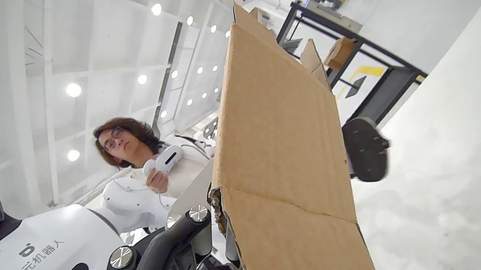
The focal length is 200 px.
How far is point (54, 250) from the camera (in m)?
0.307
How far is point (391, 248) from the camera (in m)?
0.285
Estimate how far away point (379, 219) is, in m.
0.334
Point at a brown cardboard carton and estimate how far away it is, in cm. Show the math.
Pixel: (344, 46)
Edges: (331, 67), (348, 39)
Span in pixels = √((348 - 331)² + (67 - 39)²) = 33 px
Physical span ≈ 17.3 cm
Depth = focal length × physical span / span in pixels = 200 × 17.3 / 33 = 104.8 cm
